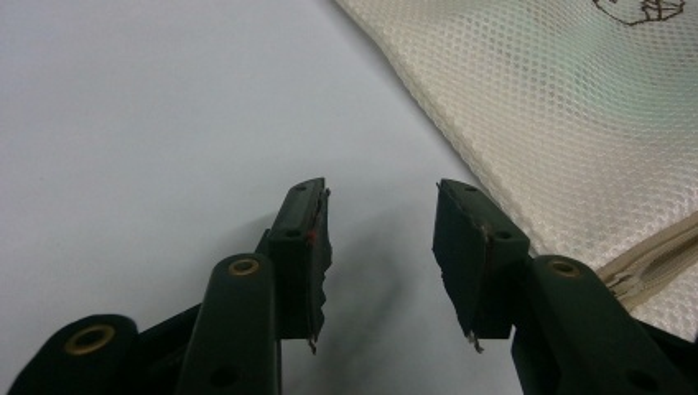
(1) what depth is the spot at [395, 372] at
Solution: 10.7 cm.
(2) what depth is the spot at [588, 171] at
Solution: 14.8 cm.
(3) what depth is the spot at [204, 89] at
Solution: 15.5 cm.
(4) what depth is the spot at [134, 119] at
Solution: 14.4 cm.
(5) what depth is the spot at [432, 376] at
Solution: 10.7 cm.
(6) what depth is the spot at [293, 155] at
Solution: 14.2 cm.
